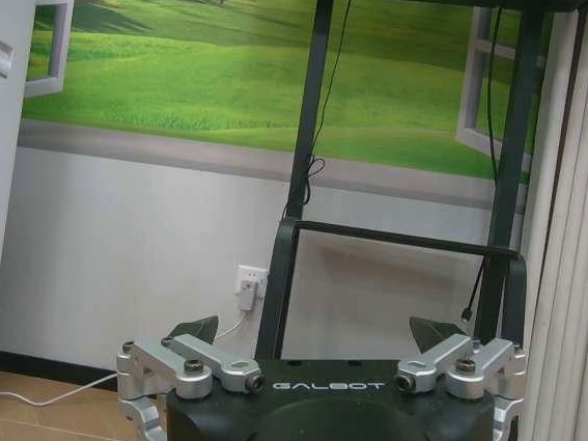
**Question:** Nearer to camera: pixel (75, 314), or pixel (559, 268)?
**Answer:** The nearer to the camera, of pixel (75, 314) and pixel (559, 268), is pixel (559, 268).

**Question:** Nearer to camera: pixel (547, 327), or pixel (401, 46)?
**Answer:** The nearer to the camera, of pixel (547, 327) and pixel (401, 46), is pixel (547, 327).

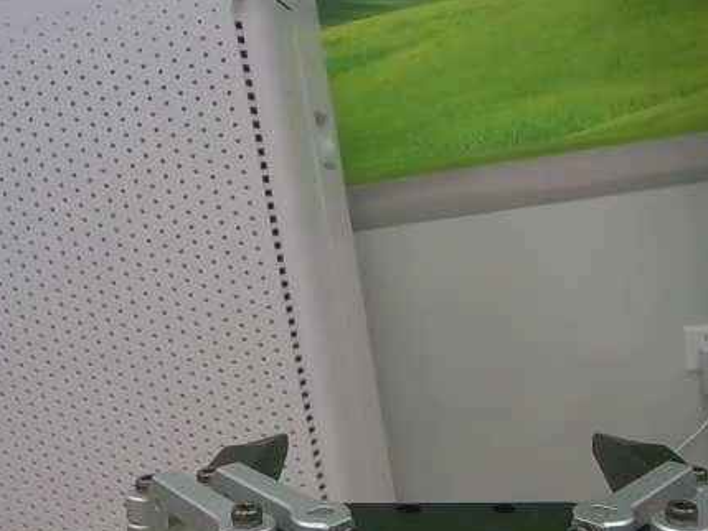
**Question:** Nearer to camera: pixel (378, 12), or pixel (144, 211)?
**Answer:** The nearer to the camera, of pixel (378, 12) and pixel (144, 211), is pixel (144, 211).

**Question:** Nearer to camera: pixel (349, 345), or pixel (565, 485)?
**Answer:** The nearer to the camera, of pixel (349, 345) and pixel (565, 485), is pixel (349, 345).

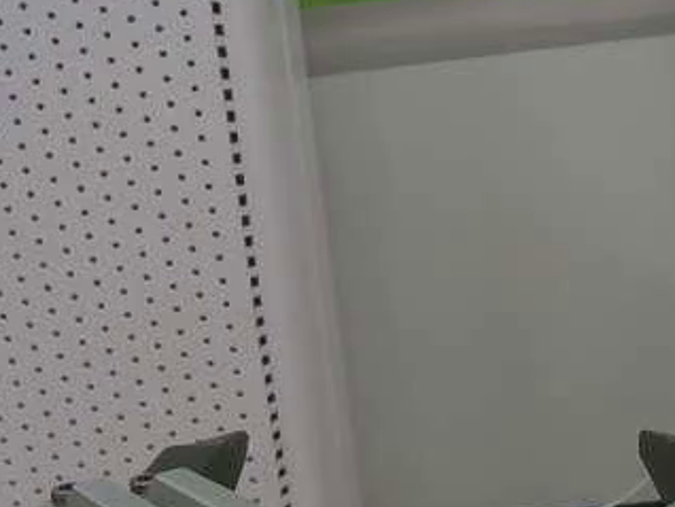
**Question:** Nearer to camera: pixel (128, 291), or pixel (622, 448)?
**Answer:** The nearer to the camera, of pixel (128, 291) and pixel (622, 448), is pixel (128, 291).

